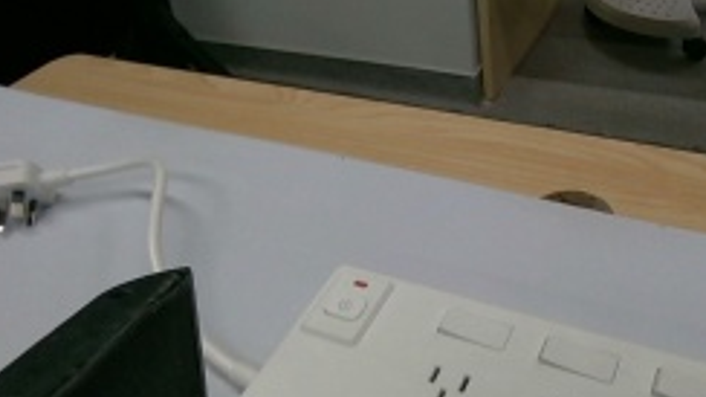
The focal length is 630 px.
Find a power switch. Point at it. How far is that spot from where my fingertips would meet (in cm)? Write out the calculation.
Where the fingertips would meet: pixel (482, 285), depth ≈ 11.2 cm
Power switch: pixel (354, 297), depth ≈ 28.4 cm
Ahead = object depth − fingertip depth = 28.4 − 11.2 = 17.2 cm
Right of the fingertips ≈ -4.4 cm
Down from the fingertips ≈ 1.5 cm
Straight-line distance = √(ahead² + right² + down²) = √(17.2² + (-4.4)² + 1.5²) = 17.8 cm
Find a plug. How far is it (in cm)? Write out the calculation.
Position in the image: (18, 189)
Edges: (12, 160), (30, 225)
Span in pixels = √((30 − 12)² + (225 − 160)²) = 67 px
Actual span ≈ 4.0 cm
Depth = focal length × actual span / span in pixels = 630 × 4.0 / 67 = 37.6 cm
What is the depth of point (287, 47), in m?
1.707
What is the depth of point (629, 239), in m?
0.331
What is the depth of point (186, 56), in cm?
147.6
